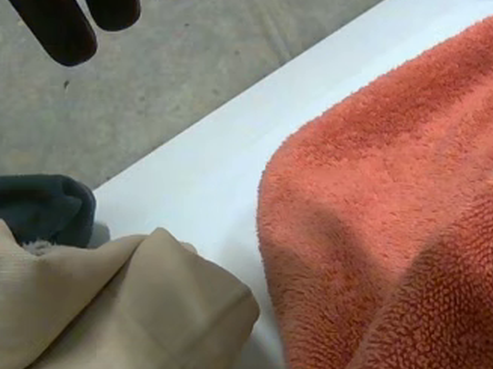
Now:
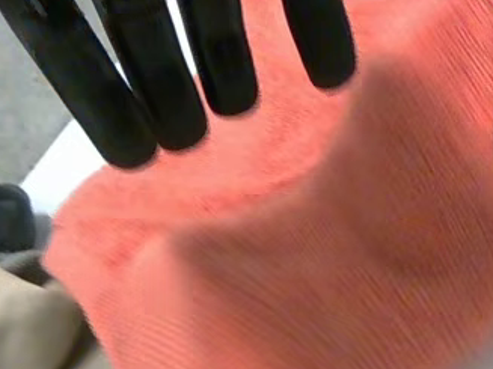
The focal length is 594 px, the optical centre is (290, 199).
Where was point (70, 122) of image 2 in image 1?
[158, 147]
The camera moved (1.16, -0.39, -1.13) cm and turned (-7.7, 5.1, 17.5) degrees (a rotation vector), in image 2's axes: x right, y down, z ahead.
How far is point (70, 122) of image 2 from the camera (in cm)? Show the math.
Same point in image 1: (158, 147)
Lens distortion: small
With the camera's turn undone = (158, 147) rotated by (7.7, -5.1, -17.5) degrees = (77, 117)
Shift in x = 77 − 70 = 7 px, too small to triangulate
Depth ≈ 60.0 cm
